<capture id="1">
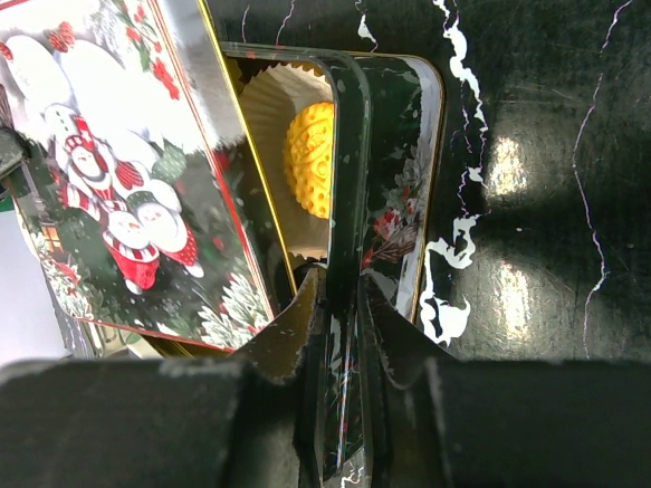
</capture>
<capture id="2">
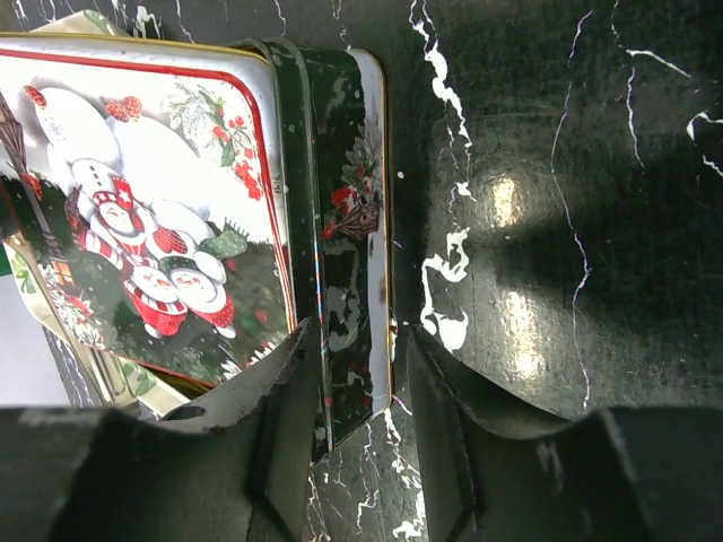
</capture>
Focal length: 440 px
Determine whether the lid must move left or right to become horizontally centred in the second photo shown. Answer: Right.
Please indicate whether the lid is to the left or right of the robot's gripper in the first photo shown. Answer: Left.
